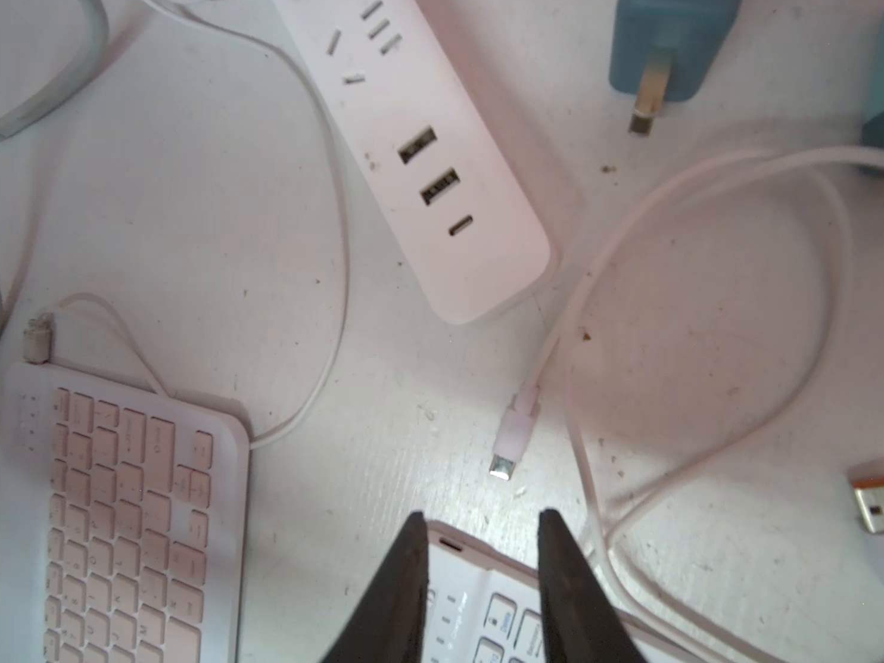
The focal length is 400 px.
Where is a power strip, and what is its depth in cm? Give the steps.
Location: (464, 222)
Edge pixels: (346, 142), (459, 81)
Apparent span = sqrt((459 - 346)^2 + (142 - 81)^2) = 128 px
Actual span ≈ 4.0 cm
Distance from the camera = focal length * actual span / apparent span = 400 * 4.0 / 128 = 12.5 cm
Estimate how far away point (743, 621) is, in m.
0.127
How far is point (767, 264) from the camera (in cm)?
12.2
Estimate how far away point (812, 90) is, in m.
0.117
